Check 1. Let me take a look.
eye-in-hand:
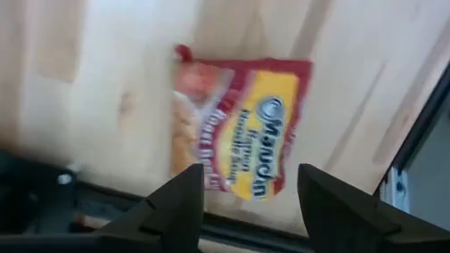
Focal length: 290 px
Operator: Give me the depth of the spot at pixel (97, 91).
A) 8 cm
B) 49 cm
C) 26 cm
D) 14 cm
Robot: C)
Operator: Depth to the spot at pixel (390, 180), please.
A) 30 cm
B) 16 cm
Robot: A)
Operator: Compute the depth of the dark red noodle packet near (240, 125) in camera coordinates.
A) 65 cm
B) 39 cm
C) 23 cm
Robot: C)
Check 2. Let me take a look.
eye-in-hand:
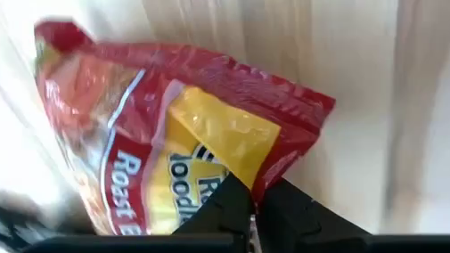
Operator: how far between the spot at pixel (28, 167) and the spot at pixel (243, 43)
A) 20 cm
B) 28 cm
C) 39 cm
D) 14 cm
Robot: B)
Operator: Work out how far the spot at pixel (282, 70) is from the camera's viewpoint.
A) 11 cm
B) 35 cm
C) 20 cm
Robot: A)
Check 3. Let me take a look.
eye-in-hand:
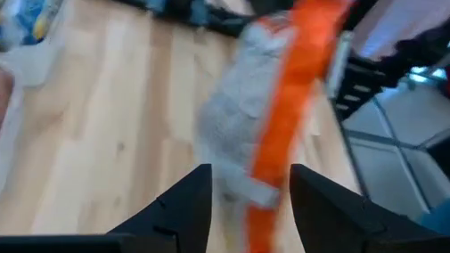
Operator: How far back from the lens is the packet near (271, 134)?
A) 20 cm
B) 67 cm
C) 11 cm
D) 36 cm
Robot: C)
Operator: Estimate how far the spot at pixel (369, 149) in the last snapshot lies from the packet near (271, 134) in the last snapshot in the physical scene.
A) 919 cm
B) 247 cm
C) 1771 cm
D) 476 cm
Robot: B)
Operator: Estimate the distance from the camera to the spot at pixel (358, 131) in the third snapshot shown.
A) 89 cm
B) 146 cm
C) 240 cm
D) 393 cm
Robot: C)
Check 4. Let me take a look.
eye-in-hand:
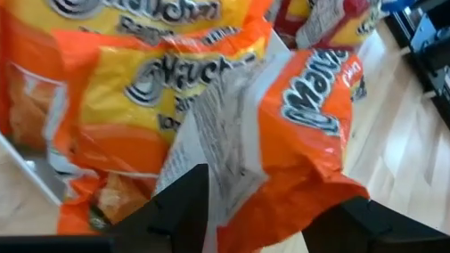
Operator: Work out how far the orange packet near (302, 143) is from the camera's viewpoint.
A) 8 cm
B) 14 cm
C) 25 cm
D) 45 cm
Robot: A)
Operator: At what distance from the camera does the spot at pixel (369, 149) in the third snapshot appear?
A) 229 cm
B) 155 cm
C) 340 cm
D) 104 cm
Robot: A)
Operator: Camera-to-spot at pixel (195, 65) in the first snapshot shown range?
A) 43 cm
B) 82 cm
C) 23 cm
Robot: C)
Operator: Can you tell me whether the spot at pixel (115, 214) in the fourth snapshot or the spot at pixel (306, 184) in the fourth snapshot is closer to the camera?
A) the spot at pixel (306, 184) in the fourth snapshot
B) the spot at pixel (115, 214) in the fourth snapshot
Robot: A)
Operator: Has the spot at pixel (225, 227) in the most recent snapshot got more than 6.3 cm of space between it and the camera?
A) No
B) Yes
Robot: B)
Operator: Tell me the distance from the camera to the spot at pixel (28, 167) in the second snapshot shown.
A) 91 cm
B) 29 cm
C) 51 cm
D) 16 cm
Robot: B)
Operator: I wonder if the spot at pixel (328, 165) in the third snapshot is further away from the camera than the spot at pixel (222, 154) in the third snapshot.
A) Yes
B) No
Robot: A)
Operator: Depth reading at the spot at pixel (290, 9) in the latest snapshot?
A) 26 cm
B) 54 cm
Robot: A)
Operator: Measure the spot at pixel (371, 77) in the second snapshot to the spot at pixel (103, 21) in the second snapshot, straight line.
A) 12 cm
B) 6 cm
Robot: A)
